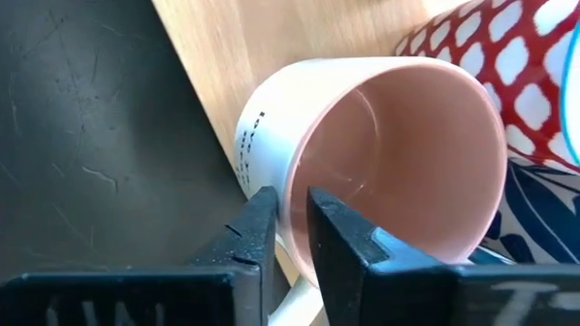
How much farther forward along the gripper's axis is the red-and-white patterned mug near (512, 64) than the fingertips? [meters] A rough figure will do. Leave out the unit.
0.02
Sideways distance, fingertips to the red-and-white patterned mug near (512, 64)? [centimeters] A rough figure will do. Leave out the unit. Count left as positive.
-8
